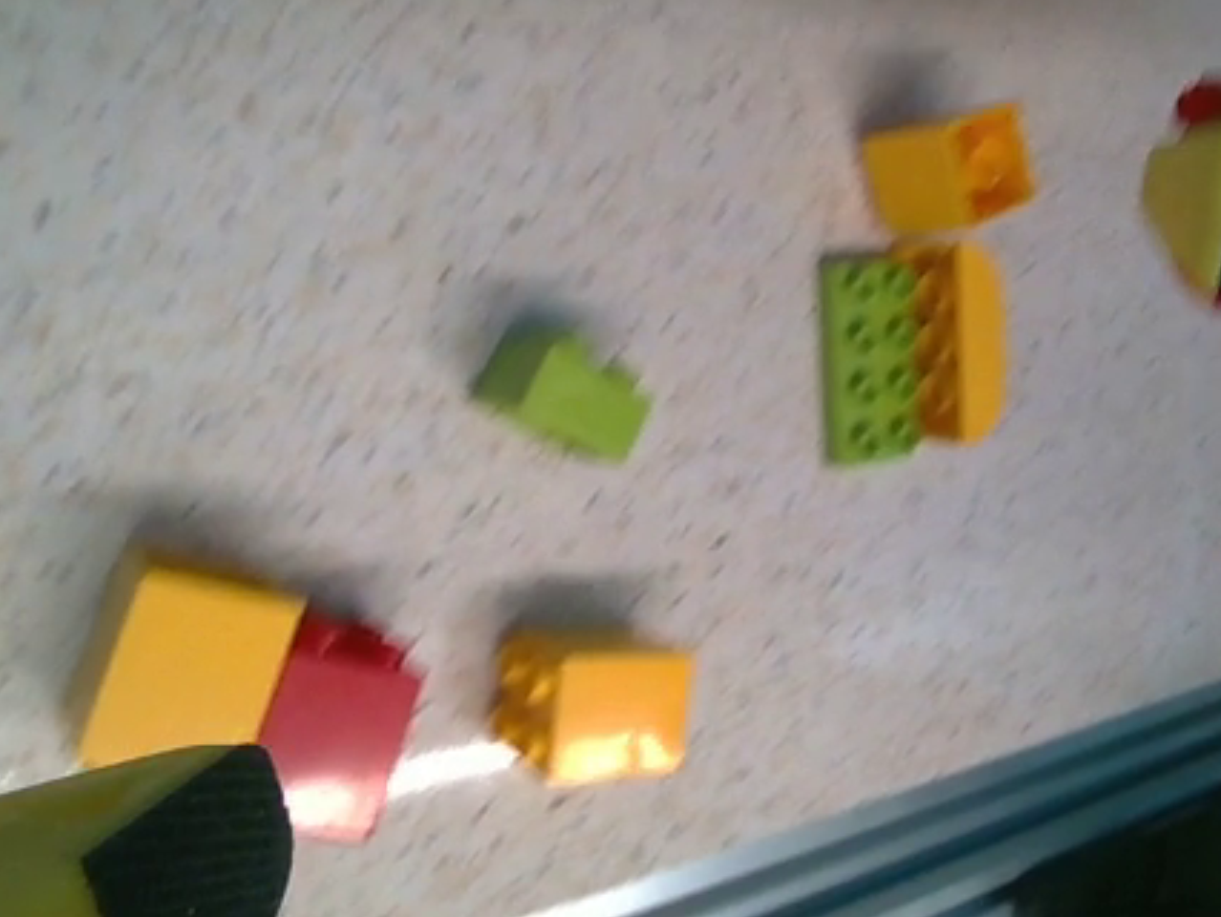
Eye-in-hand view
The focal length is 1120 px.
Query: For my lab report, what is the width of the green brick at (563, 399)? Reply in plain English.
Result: My estimate is 2.5 centimetres.
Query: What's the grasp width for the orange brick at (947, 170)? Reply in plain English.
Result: Best guess: 3.2 centimetres.
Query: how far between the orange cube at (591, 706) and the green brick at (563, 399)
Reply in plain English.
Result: ~7.7 centimetres
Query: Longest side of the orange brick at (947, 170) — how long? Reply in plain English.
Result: About 4.9 centimetres.
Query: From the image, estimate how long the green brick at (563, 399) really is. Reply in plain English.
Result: 4.3 centimetres or so.
